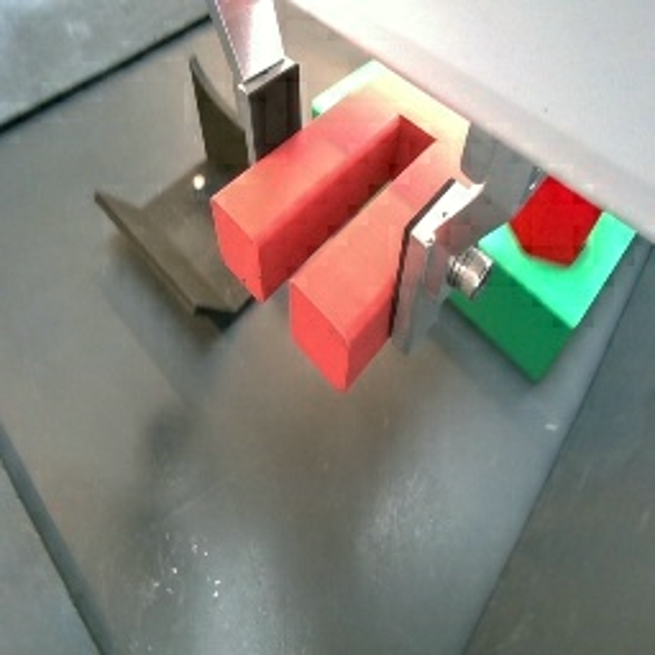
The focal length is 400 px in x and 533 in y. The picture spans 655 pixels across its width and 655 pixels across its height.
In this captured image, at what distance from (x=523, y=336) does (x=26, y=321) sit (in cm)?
34.7

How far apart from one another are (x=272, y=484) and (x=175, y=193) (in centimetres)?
20.8

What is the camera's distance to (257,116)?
143mm

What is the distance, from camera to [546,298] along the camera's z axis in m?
0.239

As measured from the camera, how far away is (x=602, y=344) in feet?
0.938

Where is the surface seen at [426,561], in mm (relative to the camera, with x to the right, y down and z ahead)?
(59, 97, 220)

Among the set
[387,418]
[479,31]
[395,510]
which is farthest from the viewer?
[387,418]

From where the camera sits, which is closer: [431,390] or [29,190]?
[431,390]

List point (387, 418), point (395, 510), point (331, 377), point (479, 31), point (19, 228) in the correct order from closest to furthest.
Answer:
point (479, 31)
point (331, 377)
point (395, 510)
point (387, 418)
point (19, 228)

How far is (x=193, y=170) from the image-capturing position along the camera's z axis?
351 millimetres

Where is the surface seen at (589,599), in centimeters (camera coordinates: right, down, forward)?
(12.1, 9.1, 17.7)

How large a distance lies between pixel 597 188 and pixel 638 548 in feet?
0.591

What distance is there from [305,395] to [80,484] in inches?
5.54

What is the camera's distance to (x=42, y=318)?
28.7 centimetres

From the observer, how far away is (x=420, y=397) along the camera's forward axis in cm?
26.5

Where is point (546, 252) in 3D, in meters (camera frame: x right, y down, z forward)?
(0.142, -0.036, 0.248)

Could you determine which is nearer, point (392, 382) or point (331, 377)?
point (331, 377)

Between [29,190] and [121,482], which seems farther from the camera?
[29,190]

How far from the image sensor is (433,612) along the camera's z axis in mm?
209

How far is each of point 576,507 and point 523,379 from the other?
0.077 meters

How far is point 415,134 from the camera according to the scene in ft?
0.531

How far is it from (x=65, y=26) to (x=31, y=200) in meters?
0.161

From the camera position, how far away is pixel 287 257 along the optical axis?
14.5 centimetres
